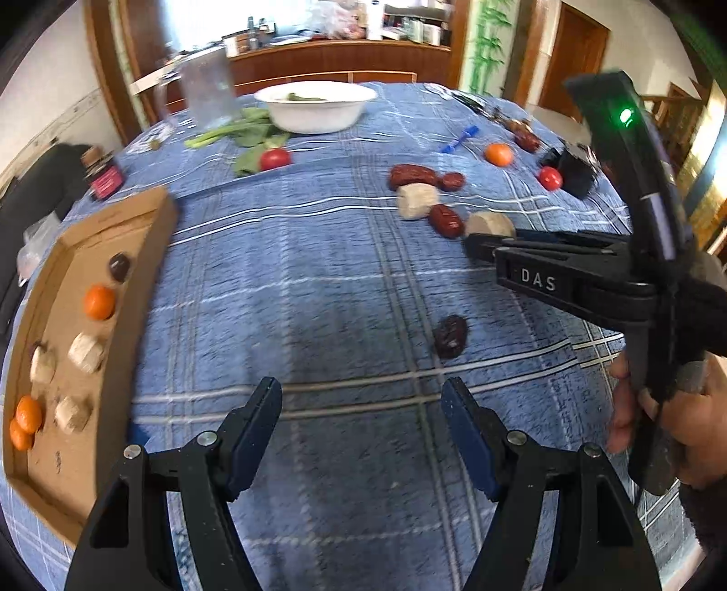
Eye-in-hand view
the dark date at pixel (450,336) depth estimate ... 15 centimetres
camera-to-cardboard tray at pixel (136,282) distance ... 15 centimetres
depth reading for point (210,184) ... 25 centimetres
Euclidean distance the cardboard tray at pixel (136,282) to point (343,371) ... 16 centimetres
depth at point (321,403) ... 14 centimetres
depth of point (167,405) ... 13 centimetres
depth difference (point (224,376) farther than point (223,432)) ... 8 centimetres
